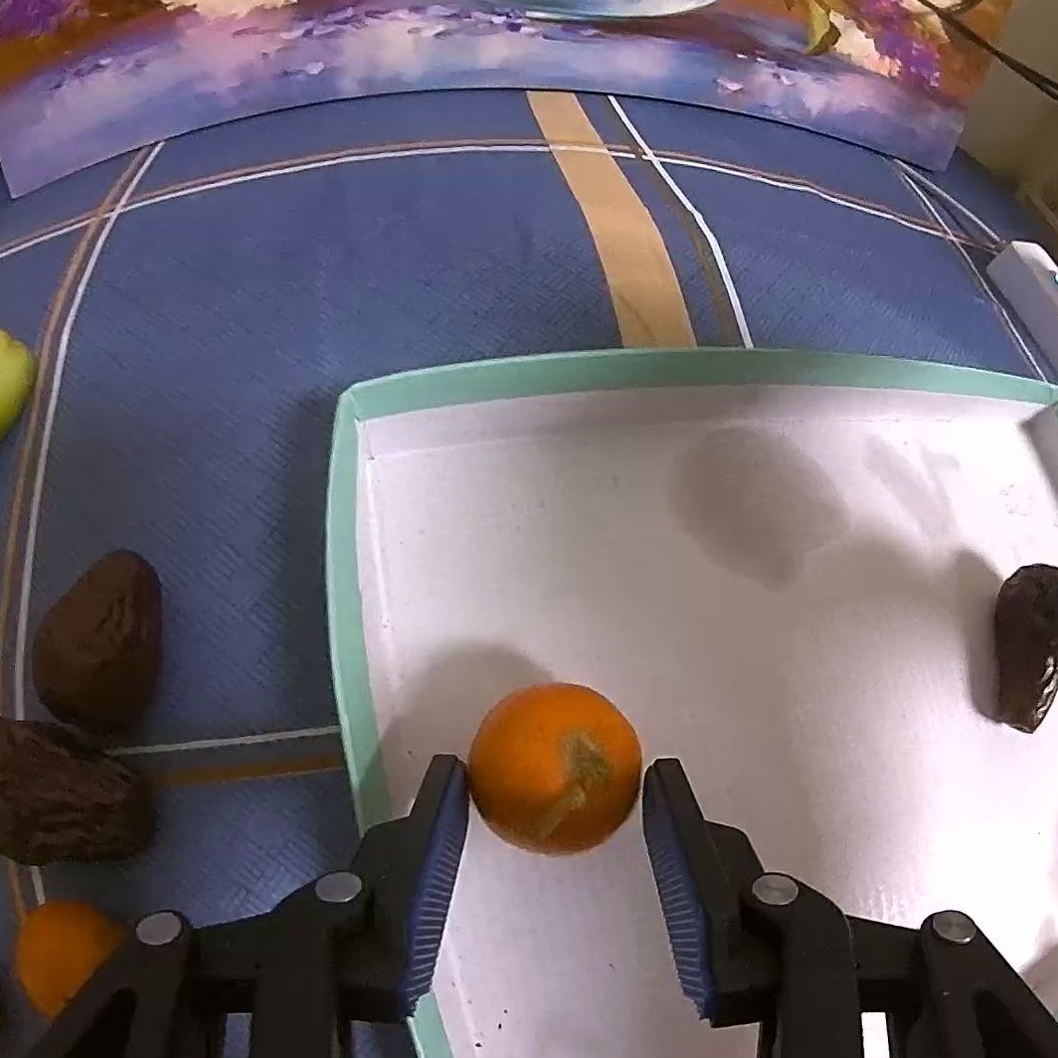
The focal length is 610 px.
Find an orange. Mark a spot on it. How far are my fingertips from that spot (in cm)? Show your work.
Where the fingertips would meet: pixel (546, 769), depth ≈ 13.1 cm
Orange: pixel (554, 766), depth ≈ 10.0 cm
Ahead = object depth - fingertip depth = 10.0 - 13.1 = -3.1 cm
Right of the fingertips ≈ 0.1 cm
Down from the fingertips ≈ -0.9 cm
Total distance = √(ahead² + right² + down²) = √((-3.1)² + 0.1² + (-0.9)²) = 3.2 cm
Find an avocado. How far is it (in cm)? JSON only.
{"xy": [1030, 647], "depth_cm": 14.7}
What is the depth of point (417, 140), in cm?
20.0
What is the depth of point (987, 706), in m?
0.162
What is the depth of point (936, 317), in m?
0.216
